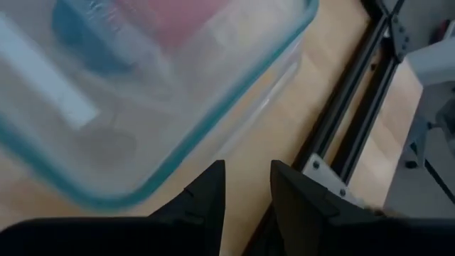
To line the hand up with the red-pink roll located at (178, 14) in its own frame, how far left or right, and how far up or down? left 2.3 inches and up 3.2 inches
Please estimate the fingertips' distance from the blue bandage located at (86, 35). 6.8 inches
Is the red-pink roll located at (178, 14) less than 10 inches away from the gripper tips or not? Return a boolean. true
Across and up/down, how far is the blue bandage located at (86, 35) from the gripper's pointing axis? left 4.9 inches and up 2.4 inches
